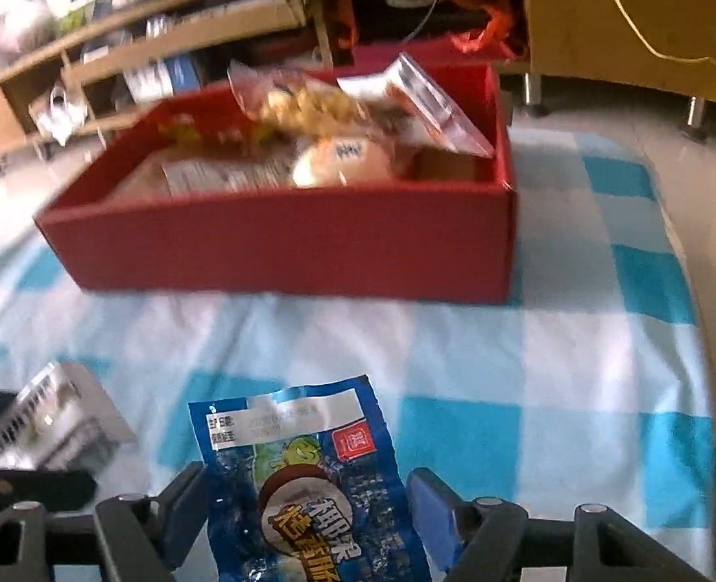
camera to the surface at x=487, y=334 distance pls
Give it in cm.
Estimated at 22.9 cm.

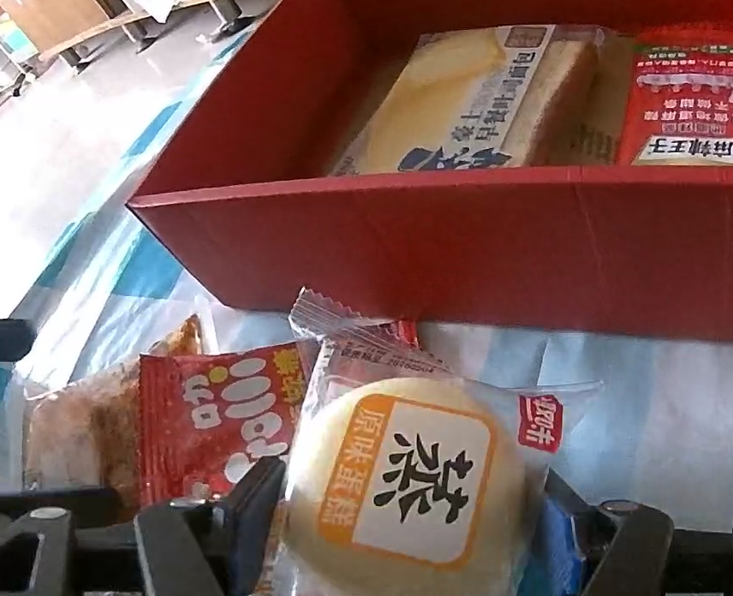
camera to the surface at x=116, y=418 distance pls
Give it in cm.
Estimated at 20.7 cm.

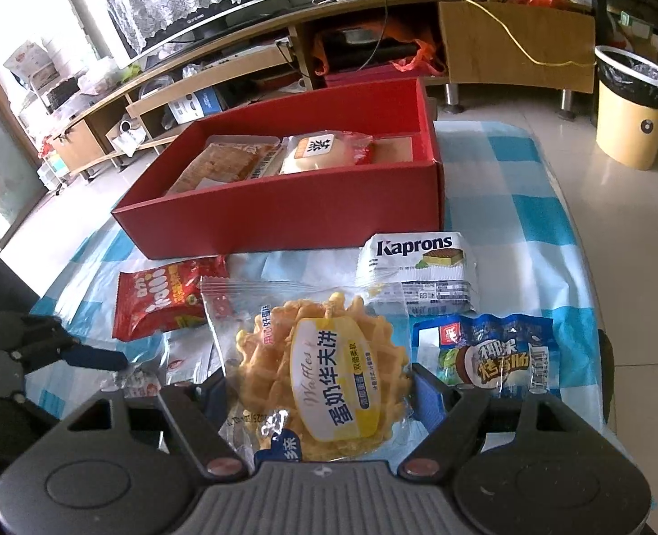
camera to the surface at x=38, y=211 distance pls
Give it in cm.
Estimated at 174.9 cm.

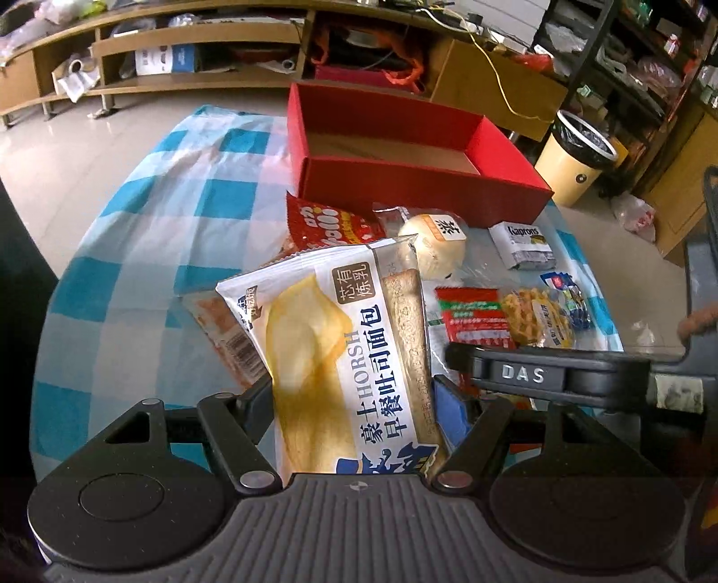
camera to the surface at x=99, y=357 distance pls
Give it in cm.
Estimated at 19.2 cm.

